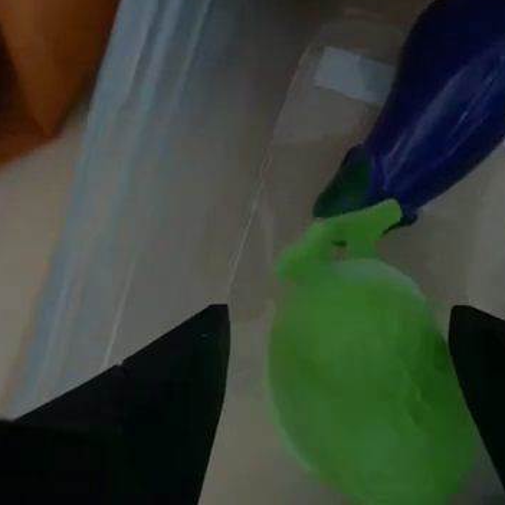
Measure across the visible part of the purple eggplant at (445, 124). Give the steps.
Physical span: about 3.0 cm
Opposite edges: (389, 93), (492, 150)
Span in the image = sqrt((492 - 389)^2 + (150 - 93)^2) = 118 px
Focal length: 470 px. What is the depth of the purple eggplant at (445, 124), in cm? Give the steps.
Distance from the camera = focal length * physical span / span in the image = 470 * 3.0 / 118 = 11.9 cm
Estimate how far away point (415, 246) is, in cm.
14.7
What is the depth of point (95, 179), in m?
0.144
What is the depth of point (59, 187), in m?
0.145
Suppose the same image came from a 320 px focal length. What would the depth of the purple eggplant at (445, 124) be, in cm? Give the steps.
Distance from the camera = focal length * physical span / span in the image = 320 * 3.0 / 118 = 8.1 cm
